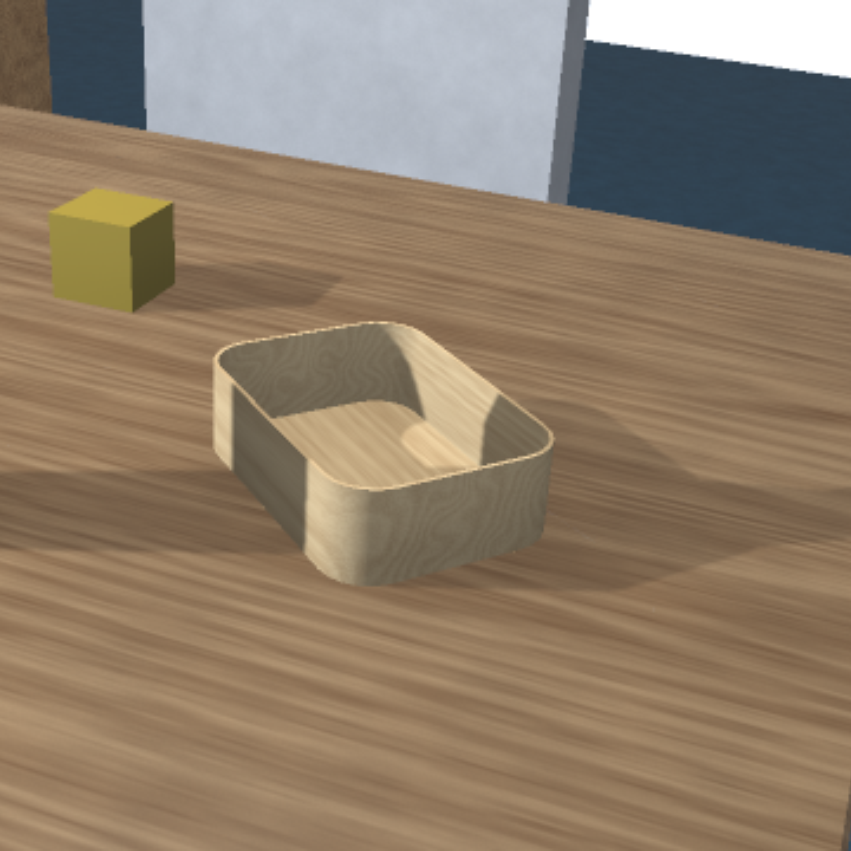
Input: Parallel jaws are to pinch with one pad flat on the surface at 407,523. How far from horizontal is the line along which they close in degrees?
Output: 0
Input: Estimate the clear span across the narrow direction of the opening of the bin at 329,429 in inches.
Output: 3.3
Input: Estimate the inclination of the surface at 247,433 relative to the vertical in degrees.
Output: 0
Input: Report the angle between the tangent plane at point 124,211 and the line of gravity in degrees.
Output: 90
